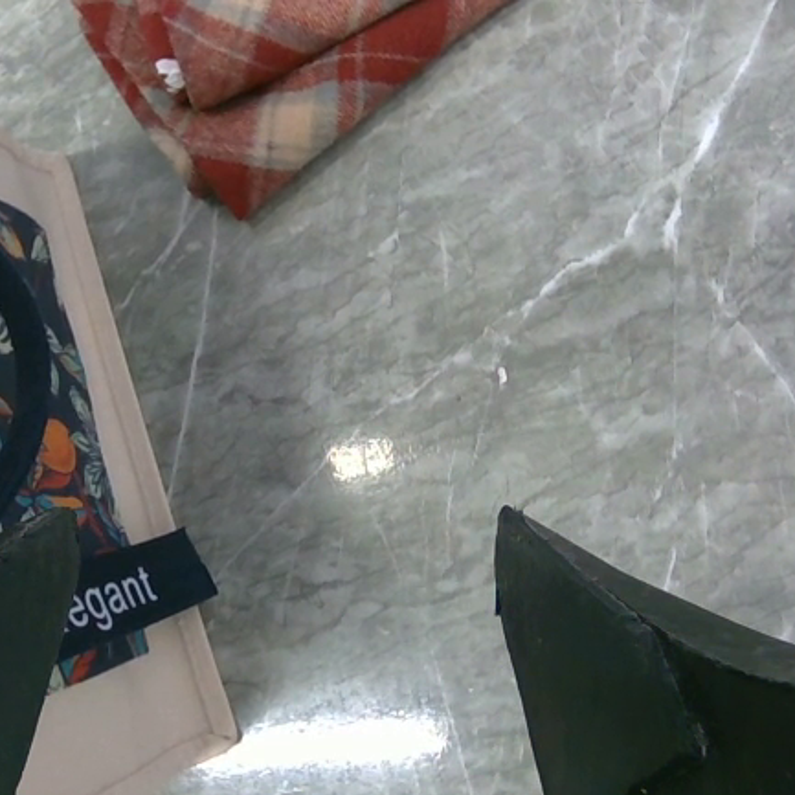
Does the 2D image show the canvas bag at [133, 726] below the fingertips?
yes
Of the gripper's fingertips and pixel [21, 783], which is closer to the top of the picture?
the gripper's fingertips
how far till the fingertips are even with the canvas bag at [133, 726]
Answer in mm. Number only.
22
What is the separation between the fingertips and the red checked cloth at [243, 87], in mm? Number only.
276
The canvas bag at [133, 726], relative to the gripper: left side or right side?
left
